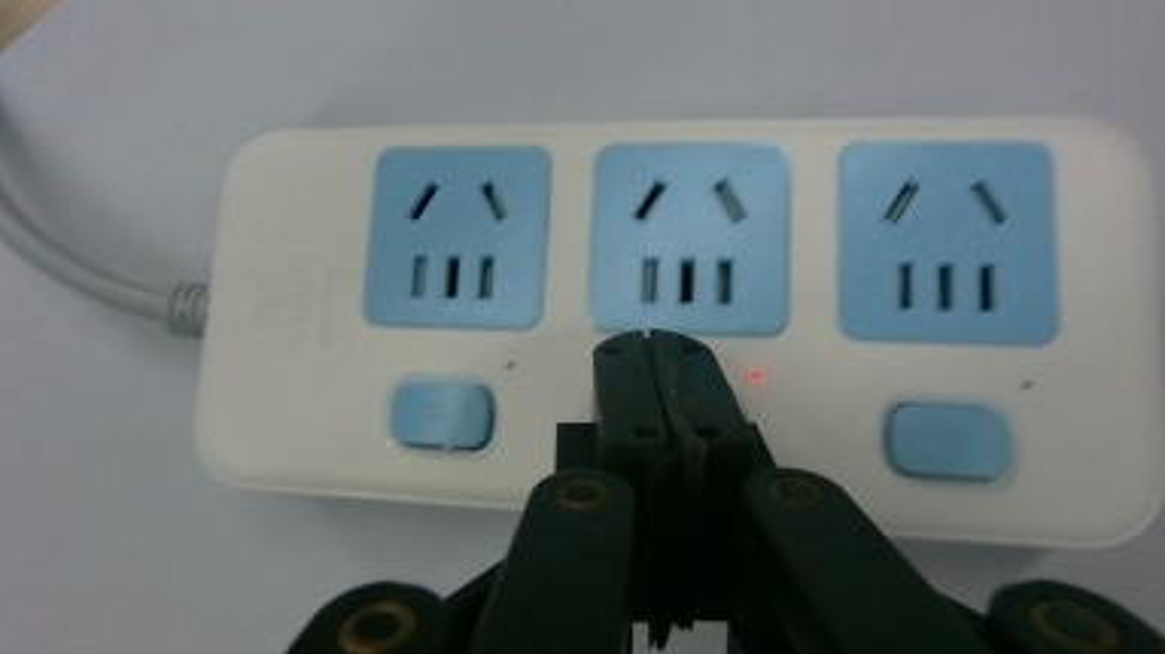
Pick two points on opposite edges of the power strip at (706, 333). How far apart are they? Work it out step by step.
Real size ≈ 16.5 cm
Edges: (208, 333), (1157, 333)
Size in the image = 1157 − 208 = 949 px
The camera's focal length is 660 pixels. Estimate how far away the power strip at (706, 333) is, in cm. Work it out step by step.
Distance = focal length × real size / size in the image = 660 × 16.5 / 949 = 11.5 cm
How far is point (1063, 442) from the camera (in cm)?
10.3
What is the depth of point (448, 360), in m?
0.118
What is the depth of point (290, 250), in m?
0.126
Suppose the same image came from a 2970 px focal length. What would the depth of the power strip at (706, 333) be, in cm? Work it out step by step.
Distance = focal length × real size / size in the image = 2970 × 16.5 / 949 = 51.6 cm
